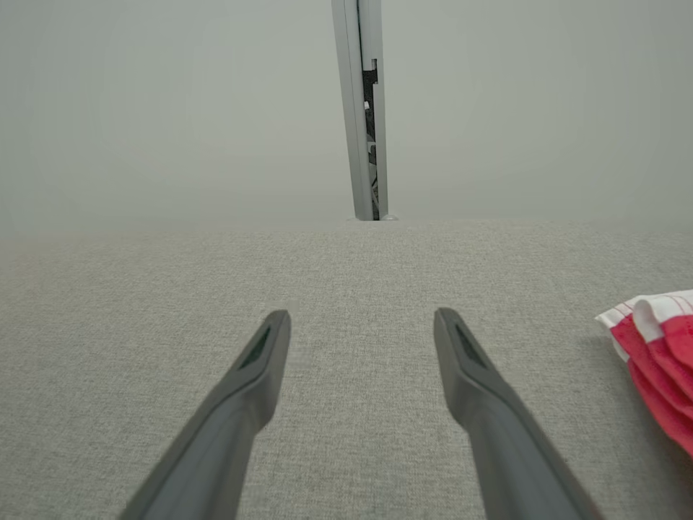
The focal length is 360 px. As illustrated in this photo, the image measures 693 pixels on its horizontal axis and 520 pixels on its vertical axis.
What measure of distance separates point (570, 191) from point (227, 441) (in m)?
0.718

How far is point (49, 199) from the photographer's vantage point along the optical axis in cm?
77.5

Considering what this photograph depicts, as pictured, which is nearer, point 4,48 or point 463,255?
point 463,255

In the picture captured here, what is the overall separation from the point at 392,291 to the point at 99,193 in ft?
2.438

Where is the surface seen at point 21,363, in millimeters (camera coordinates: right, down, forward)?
(-225, 71, 241)

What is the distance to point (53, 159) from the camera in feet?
2.376

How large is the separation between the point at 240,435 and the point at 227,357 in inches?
6.56

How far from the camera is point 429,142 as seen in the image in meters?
0.636

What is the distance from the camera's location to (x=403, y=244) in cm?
34.4

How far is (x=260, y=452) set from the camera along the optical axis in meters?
0.169

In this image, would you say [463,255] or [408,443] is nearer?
[408,443]

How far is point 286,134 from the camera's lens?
0.649 meters

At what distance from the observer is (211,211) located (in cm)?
74.1

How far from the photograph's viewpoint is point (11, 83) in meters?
0.654

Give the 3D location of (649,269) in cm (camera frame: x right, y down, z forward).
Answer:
(24.1, 0.7, 27.3)

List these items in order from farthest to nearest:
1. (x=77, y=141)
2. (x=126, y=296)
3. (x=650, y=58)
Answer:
(x=77, y=141), (x=650, y=58), (x=126, y=296)

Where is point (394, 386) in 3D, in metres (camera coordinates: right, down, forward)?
(0.026, 0.071, 0.194)

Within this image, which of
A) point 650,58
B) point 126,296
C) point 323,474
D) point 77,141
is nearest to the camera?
point 323,474

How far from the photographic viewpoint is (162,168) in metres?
0.708

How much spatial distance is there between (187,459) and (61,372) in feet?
0.775

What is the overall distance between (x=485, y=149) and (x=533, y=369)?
1.684ft

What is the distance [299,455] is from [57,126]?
0.813m

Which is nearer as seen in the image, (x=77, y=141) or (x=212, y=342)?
(x=212, y=342)
